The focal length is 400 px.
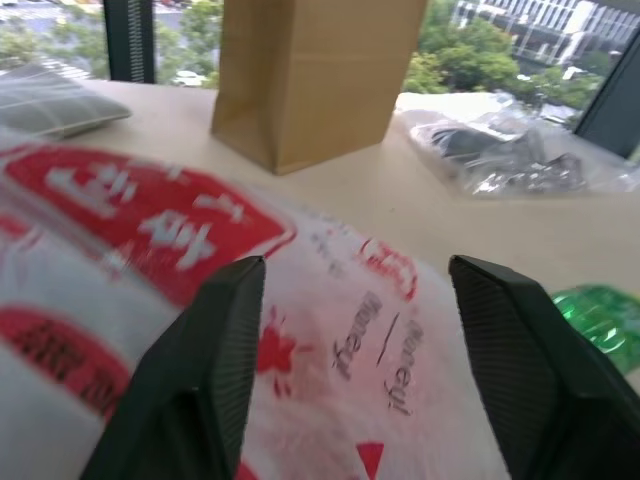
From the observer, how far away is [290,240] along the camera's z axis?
0.174 metres

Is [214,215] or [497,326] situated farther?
[214,215]

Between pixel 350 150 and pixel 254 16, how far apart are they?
16.5 centimetres

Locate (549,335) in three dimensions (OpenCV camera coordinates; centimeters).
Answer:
(3.8, 1.6, 6.6)

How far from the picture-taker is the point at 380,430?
4.79 inches

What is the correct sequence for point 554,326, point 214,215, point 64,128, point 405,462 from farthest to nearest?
point 64,128 > point 214,215 > point 405,462 > point 554,326

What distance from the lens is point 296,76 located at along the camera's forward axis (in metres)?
0.307

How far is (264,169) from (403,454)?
0.279 metres

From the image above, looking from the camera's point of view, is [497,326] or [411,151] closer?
[497,326]

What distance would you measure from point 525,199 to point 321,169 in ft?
0.717

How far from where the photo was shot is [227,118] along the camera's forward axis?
0.364m

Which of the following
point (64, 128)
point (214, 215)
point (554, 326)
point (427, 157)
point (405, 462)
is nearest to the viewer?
point (554, 326)

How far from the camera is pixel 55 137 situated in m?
0.303

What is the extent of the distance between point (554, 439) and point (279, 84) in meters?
0.304

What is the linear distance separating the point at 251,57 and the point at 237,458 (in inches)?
12.49

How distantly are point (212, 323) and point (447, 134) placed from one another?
1.463ft

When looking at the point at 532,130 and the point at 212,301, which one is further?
the point at 532,130

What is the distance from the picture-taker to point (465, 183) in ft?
1.297

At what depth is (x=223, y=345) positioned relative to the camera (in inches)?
2.60

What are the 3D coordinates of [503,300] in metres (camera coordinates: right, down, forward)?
(0.035, 0.011, 0.076)

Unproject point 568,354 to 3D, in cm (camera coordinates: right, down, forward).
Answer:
(4.0, 1.8, 6.3)

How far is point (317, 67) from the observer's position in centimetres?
31.7

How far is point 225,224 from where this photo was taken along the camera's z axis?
0.163 m
